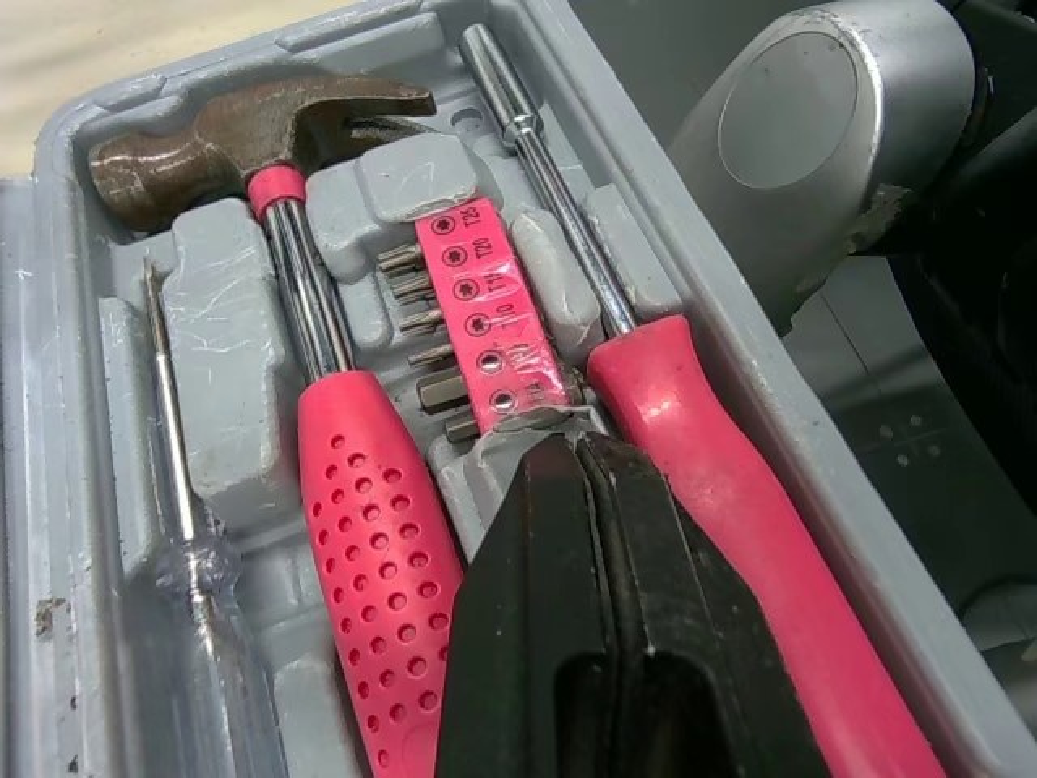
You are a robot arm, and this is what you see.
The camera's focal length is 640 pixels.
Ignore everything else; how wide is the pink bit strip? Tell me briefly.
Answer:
Close to 1.4 centimeters.
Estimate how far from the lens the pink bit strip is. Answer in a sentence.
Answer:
It's about 10.5 centimeters away.
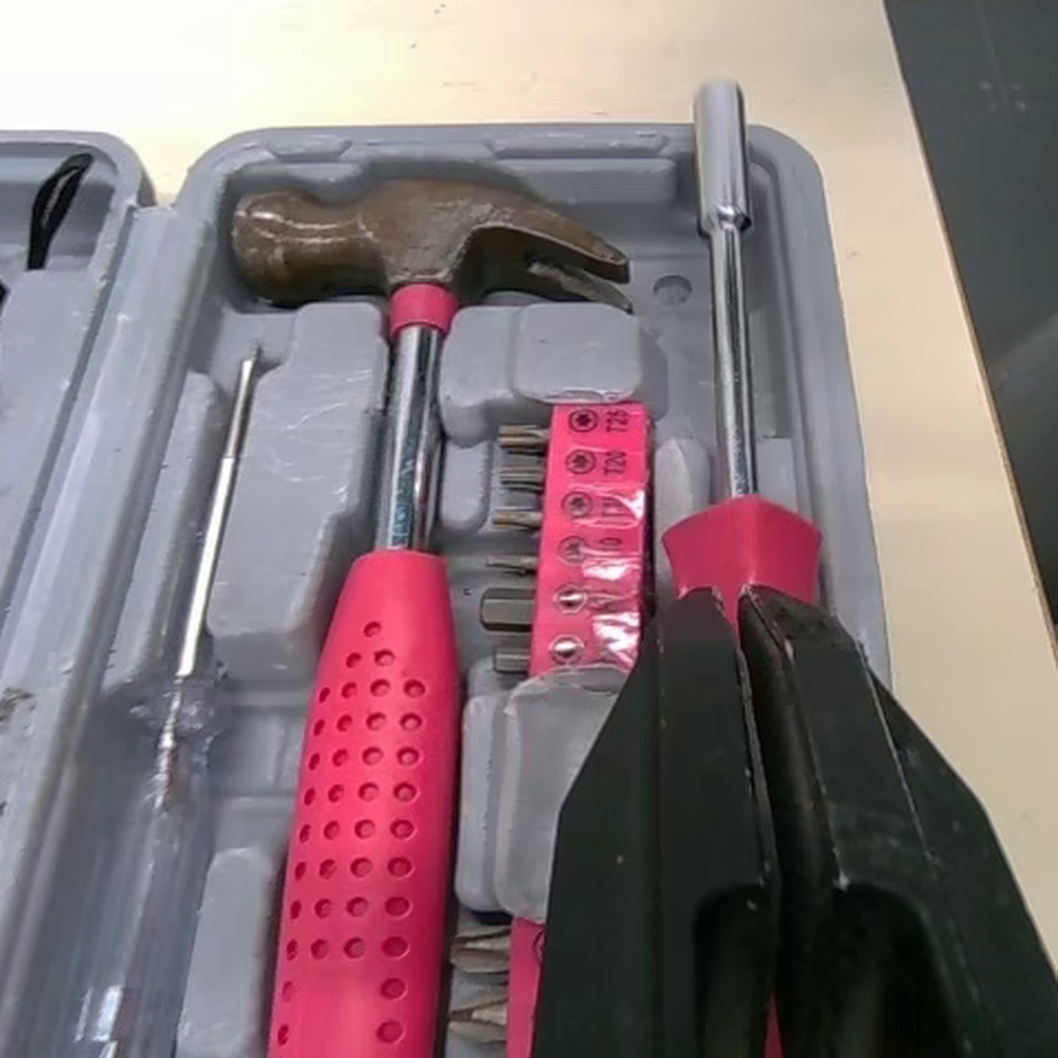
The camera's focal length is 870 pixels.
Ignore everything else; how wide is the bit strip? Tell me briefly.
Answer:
Close to 1.7 centimeters.
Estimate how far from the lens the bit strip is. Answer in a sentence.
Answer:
It's about 13.2 centimeters away.
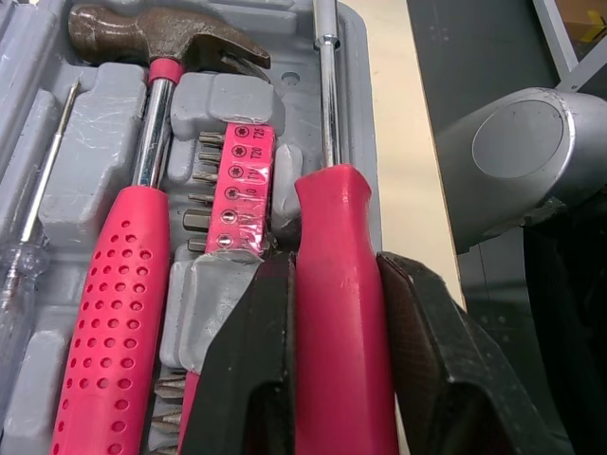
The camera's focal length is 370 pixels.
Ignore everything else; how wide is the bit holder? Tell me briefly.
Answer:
Close to 1.7 centimeters.
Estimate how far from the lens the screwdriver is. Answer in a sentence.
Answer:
It's about 8.9 centimeters away.
